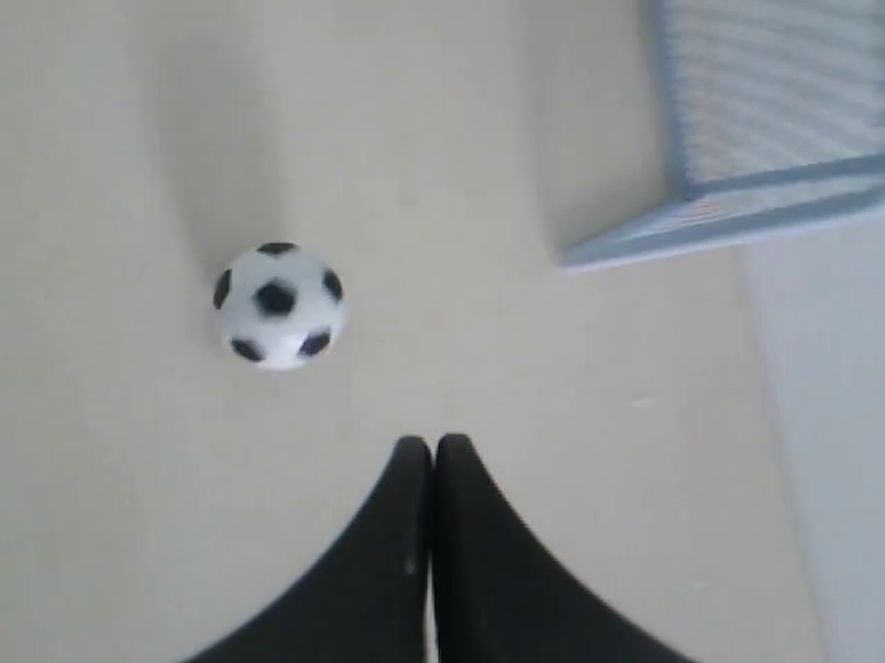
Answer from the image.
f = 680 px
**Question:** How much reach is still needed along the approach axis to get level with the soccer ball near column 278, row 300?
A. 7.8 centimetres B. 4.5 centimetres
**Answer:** A

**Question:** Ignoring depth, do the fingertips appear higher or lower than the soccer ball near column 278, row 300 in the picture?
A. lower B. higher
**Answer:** A

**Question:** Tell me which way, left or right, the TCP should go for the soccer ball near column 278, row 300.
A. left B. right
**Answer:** A

